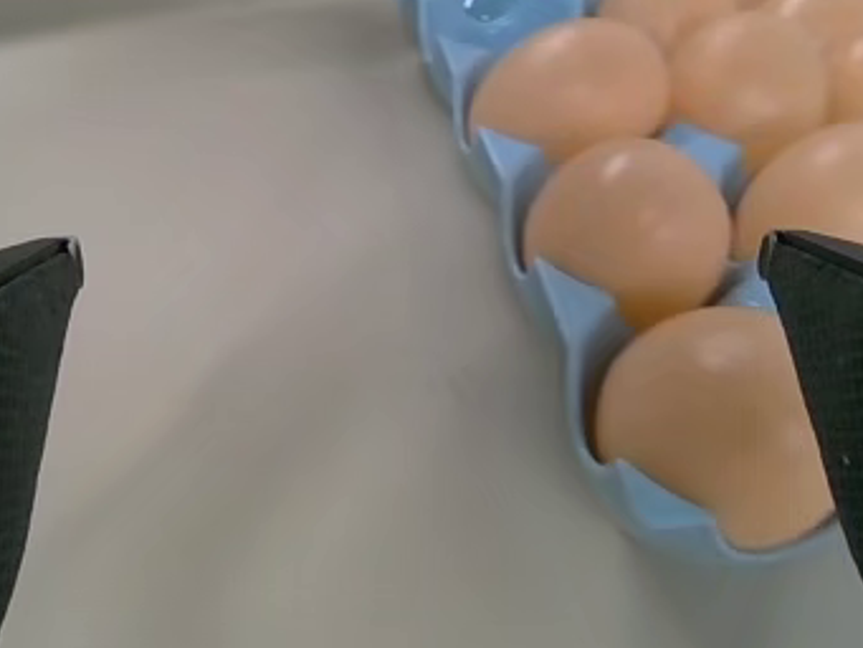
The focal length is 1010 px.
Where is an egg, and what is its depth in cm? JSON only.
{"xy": [631, 218], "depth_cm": 19.3}
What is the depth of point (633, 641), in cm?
16.8
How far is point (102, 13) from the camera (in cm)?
32.6
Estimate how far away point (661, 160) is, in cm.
19.9
